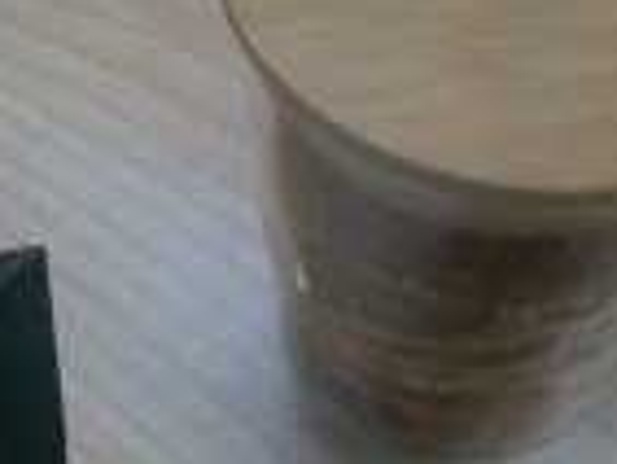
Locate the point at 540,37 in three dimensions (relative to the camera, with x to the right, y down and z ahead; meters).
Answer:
(0.024, -0.020, 0.095)

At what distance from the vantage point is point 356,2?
9.8 cm

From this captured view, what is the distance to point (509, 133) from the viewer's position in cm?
8.9

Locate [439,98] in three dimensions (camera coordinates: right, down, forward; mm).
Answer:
(13, -13, 91)

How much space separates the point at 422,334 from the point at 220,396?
5.5cm

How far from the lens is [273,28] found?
96 millimetres

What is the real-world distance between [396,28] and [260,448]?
8.5 cm

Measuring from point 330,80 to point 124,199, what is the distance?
0.098 m

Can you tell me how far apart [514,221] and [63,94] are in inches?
5.05

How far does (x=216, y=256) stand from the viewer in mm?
176

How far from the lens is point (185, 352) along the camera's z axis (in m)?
0.167

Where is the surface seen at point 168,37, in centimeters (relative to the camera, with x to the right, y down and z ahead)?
(-2.9, -4.1, 20.2)

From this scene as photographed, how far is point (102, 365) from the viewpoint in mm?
167

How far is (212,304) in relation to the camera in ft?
0.562

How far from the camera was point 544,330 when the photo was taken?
4.40 inches

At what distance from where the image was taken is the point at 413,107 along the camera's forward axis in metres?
0.091

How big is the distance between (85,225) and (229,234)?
0.088 feet
